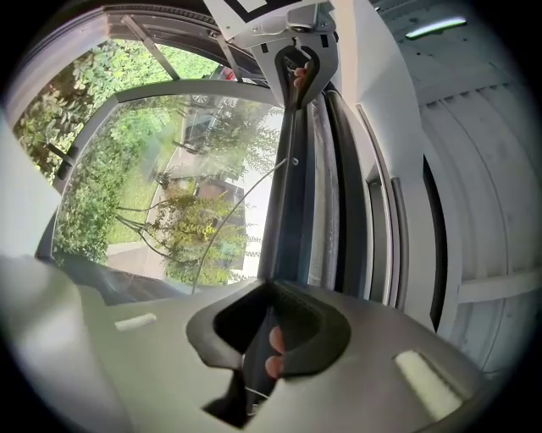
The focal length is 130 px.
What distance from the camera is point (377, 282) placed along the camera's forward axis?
53.5 centimetres

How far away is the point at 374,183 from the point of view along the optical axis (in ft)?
2.250

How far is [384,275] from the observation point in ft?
1.698
